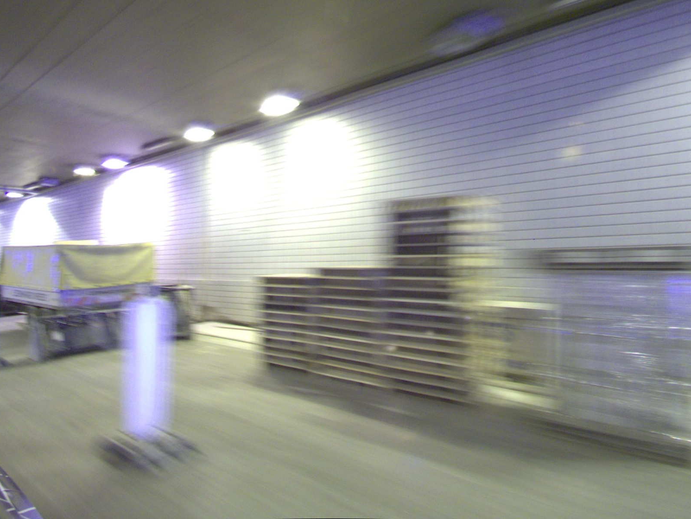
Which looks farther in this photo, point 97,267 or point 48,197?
point 48,197

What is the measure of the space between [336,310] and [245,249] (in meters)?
4.48

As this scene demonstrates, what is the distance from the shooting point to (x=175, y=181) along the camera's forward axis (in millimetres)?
11205

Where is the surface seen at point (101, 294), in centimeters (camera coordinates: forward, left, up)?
(871, 500, -70)

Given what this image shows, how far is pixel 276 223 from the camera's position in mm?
8833

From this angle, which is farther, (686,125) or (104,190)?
(104,190)

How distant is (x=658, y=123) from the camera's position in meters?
4.99

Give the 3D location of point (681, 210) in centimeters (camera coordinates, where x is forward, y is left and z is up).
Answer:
(482, -368, 52)

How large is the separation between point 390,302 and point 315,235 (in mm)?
3718

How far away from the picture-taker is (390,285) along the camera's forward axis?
5.03 metres

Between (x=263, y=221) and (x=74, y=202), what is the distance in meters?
9.96

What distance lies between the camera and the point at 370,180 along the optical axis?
7413 mm

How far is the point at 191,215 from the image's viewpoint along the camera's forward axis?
10741 mm

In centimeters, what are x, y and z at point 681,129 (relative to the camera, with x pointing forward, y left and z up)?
(483, -368, 139)

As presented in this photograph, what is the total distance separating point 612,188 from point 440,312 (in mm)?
2708

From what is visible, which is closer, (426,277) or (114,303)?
(426,277)

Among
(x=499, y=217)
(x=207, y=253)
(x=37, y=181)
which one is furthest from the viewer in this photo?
(x=37, y=181)

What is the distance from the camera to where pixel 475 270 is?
434 centimetres

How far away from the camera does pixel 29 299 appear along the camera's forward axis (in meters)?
8.84

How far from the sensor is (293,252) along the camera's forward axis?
854 cm

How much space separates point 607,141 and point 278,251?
5.88 meters

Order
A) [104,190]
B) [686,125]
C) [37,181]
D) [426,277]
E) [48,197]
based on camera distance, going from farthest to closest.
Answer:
[48,197], [37,181], [104,190], [686,125], [426,277]

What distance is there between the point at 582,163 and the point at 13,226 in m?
22.0
